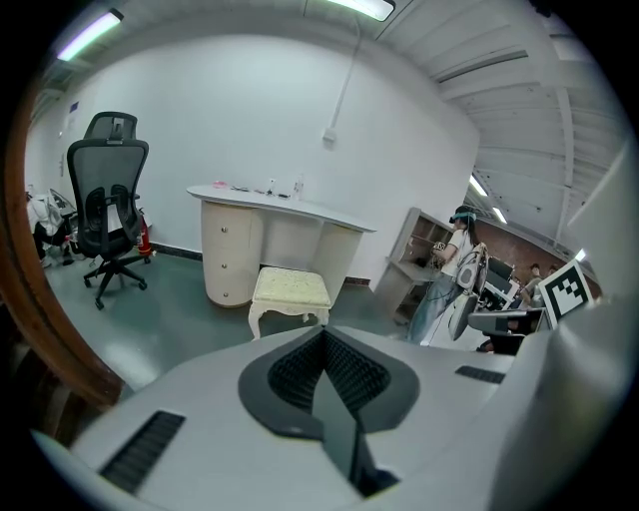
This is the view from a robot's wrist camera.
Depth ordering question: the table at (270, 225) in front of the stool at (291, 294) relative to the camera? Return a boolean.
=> false
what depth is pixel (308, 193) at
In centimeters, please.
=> roughly 114.2 centimeters
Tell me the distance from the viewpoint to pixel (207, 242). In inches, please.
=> roughly 27.6 inches
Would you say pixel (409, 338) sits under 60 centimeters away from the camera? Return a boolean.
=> false
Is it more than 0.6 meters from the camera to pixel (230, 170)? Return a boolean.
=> true
